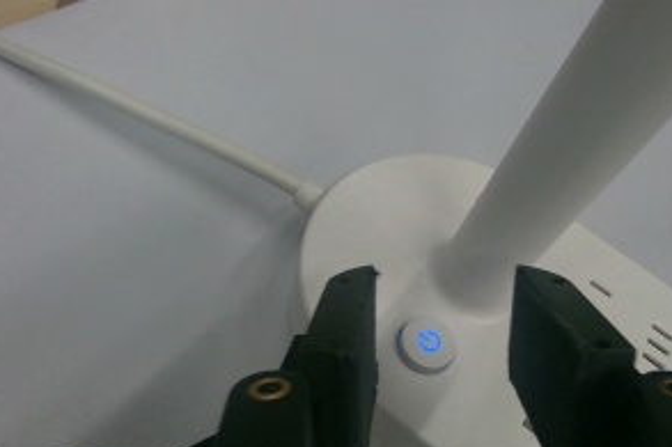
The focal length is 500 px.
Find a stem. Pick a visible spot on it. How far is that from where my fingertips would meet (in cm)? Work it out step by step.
Where the fingertips would meet: at (441, 308), depth ~ 11.4 cm
Stem: at (602, 127), depth ~ 9.0 cm
Ahead = object depth - fingertip depth = 9.0 - 11.4 = -2.4 cm
Right of the fingertips ~ 2.7 cm
Down from the fingertips ~ -3.4 cm
Straight-line distance = sqrt(ahead**2 + right**2 + down**2) = sqrt((-2.4)**2 + 2.7**2 + (-3.4)**2) = 5.0 cm
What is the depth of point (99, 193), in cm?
16.5
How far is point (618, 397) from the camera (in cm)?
7.1
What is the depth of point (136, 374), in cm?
14.0
